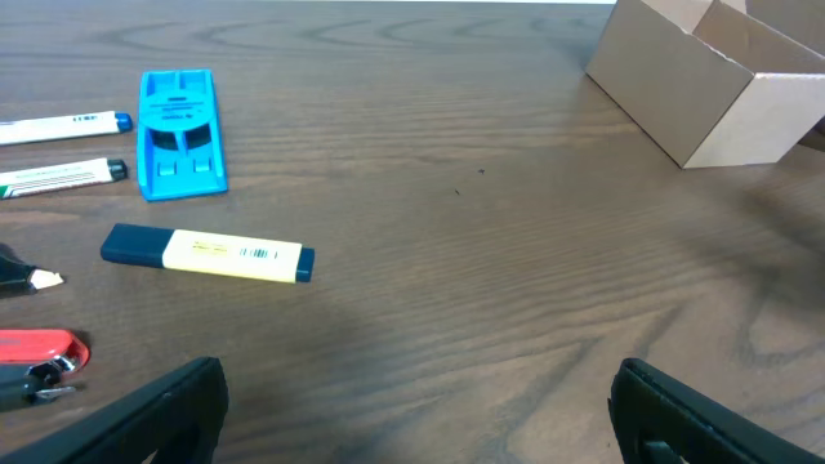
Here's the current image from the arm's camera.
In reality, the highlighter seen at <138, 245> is 24mm wide.
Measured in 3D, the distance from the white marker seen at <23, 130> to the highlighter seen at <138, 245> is 151mm.
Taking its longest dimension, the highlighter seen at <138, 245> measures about 116mm.
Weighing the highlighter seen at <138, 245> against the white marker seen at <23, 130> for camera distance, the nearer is the highlighter.
